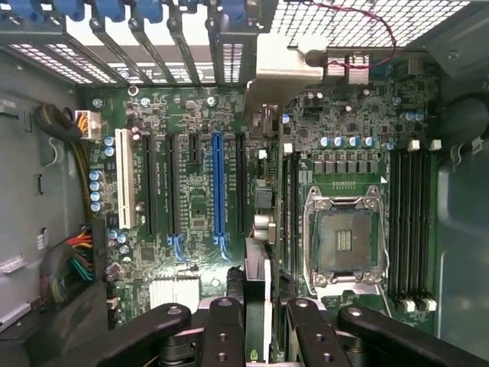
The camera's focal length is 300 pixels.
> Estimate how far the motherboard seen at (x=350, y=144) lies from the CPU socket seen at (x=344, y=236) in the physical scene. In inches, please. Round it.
roughly 3in
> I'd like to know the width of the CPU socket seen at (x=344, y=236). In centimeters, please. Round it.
roughly 8cm
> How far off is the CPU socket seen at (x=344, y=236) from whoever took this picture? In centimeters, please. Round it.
roughly 28cm
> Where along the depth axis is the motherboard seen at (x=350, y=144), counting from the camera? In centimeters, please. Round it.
roughly 27cm
